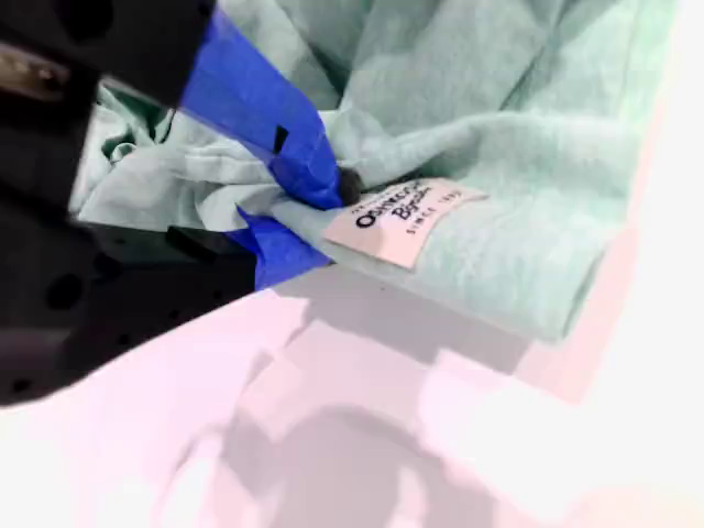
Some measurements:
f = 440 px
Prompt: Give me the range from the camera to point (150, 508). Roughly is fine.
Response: 17 centimetres

